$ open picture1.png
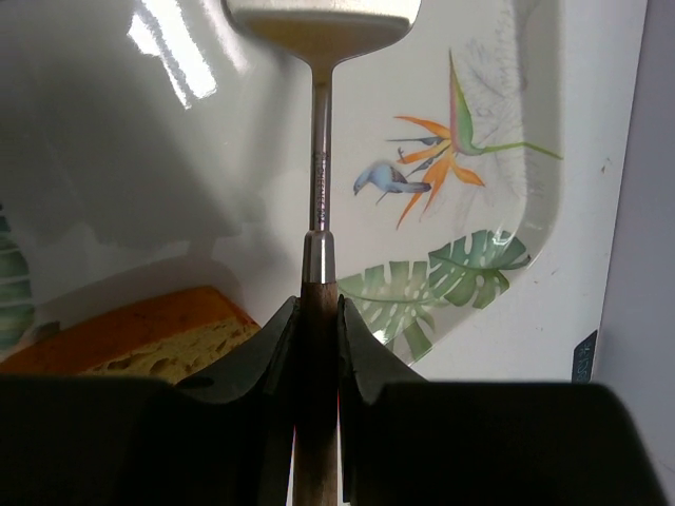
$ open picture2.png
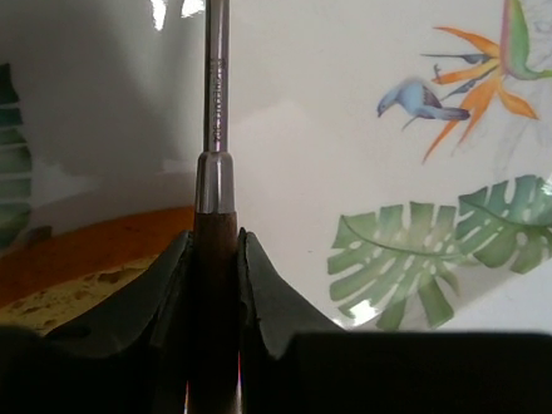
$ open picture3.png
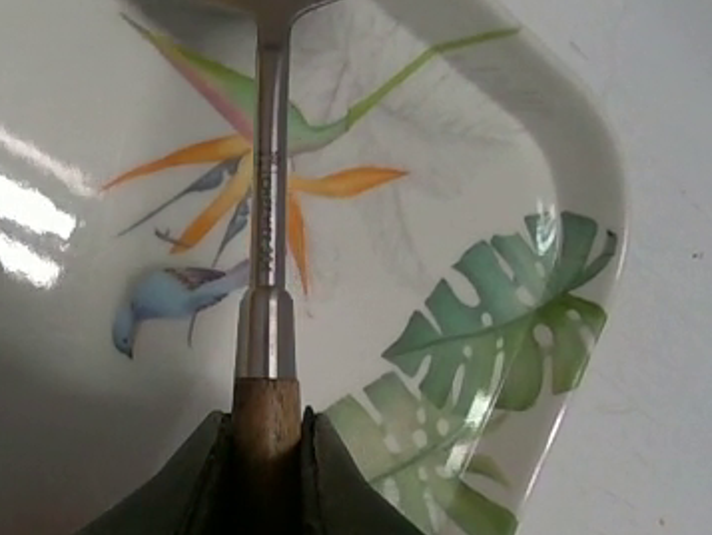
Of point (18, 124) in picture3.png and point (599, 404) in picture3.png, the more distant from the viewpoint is point (599, 404) in picture3.png.
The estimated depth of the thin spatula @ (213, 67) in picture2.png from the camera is 12.0cm.
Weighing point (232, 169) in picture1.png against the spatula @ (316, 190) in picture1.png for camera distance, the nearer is the spatula @ (316, 190) in picture1.png.
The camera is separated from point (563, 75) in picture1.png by 21.3cm.
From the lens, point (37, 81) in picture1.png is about 11.0cm away.
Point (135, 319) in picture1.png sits 14.7cm from the camera.
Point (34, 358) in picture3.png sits 15.3cm from the camera.
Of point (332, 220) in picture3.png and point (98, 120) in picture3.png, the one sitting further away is point (332, 220) in picture3.png.
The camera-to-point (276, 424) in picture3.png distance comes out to 11.8cm.
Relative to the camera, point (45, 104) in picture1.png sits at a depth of 11.3cm.
